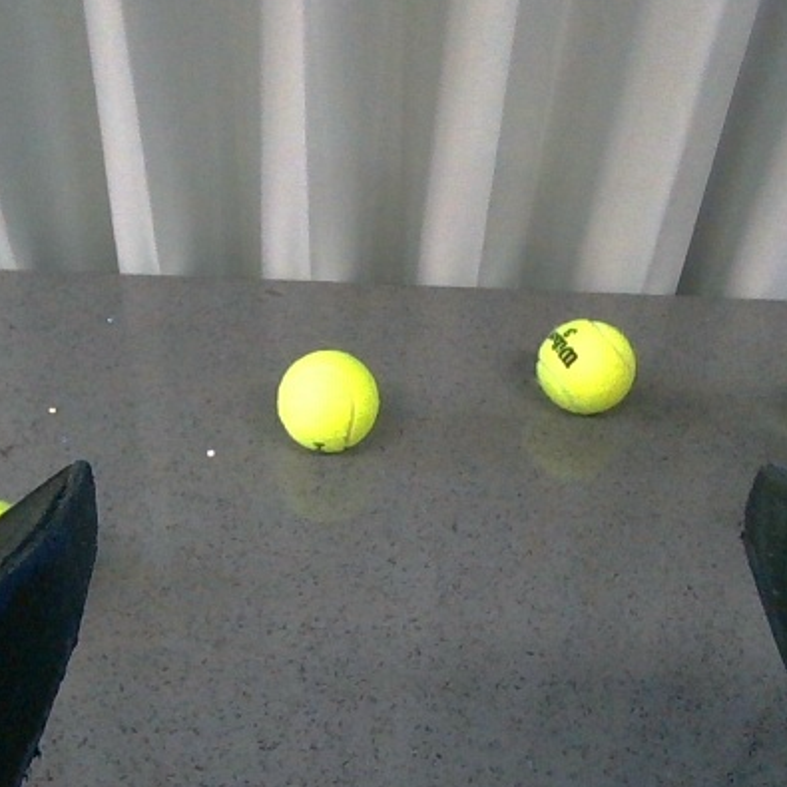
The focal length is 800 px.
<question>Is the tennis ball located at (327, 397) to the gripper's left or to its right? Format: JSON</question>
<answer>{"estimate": "left"}</answer>
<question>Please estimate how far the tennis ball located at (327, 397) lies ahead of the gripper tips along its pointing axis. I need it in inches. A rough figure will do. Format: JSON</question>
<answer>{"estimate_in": 13}</answer>
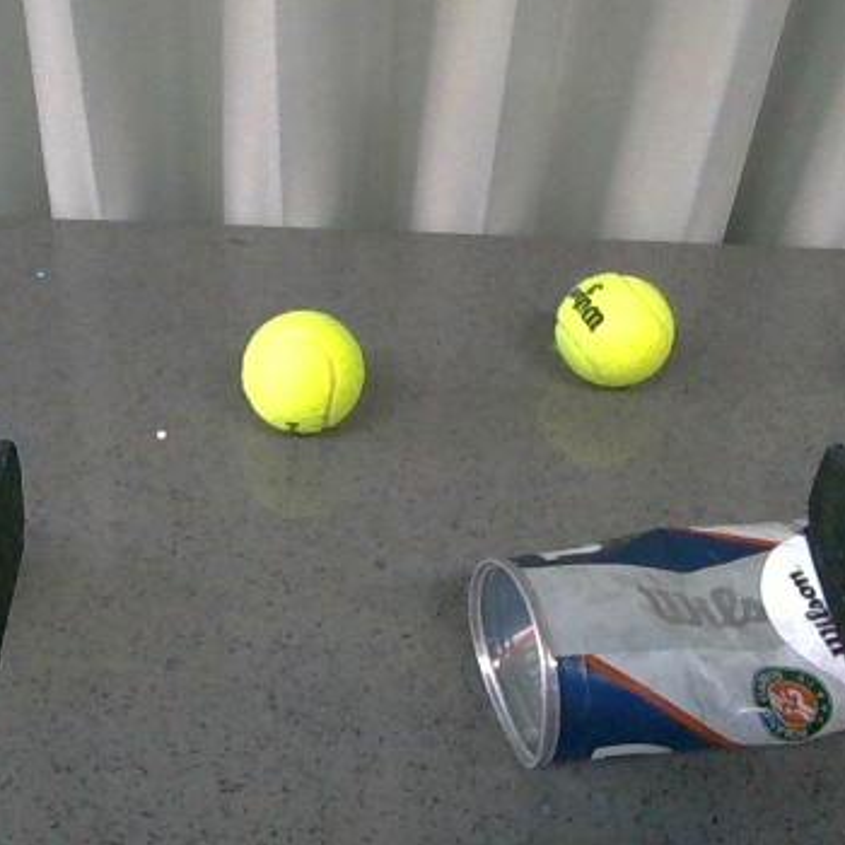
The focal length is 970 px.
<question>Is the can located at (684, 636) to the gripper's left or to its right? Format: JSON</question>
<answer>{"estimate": "right"}</answer>
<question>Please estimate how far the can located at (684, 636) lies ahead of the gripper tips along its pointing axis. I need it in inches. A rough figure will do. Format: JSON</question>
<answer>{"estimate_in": 6}</answer>
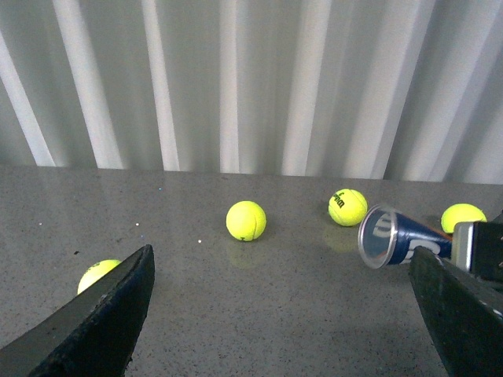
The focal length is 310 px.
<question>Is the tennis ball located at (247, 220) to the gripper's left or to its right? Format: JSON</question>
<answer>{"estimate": "left"}</answer>
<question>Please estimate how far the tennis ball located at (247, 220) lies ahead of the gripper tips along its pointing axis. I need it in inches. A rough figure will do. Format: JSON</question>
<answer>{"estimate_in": 13}</answer>
